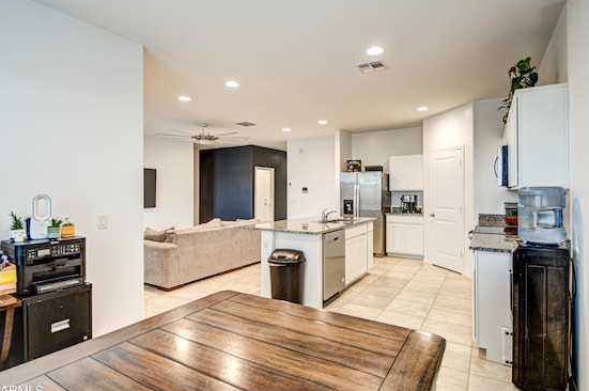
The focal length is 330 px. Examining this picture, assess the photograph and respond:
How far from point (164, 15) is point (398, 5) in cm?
177

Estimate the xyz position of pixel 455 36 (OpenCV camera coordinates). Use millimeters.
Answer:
(1425, -1400, 2787)

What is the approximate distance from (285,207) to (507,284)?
7.69 m

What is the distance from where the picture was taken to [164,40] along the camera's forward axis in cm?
293

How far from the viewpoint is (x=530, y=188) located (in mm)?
2386

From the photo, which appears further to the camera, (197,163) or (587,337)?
(197,163)

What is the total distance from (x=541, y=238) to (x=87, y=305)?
3209 millimetres

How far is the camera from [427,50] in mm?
3073

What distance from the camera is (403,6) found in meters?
2.35

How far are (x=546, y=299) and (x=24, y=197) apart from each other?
3584 millimetres

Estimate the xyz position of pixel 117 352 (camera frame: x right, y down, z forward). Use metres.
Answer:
(-0.60, 0.53, 1.17)

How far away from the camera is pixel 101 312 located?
9.08ft

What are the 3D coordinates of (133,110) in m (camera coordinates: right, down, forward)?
(-1.43, -0.76, 2.96)

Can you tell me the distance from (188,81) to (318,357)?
12.4ft

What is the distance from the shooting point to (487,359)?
267 centimetres

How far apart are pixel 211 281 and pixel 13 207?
3.06 metres

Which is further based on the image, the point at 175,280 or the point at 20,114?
the point at 175,280

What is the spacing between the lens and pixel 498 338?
8.64ft

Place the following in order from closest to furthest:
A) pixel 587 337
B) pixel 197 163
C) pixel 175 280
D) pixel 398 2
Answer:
pixel 587 337, pixel 398 2, pixel 175 280, pixel 197 163

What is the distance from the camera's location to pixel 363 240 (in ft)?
16.4

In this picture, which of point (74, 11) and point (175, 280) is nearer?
point (74, 11)

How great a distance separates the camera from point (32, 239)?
7.16ft

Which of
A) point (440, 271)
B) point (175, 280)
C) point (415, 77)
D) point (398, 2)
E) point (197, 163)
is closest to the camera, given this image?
point (398, 2)
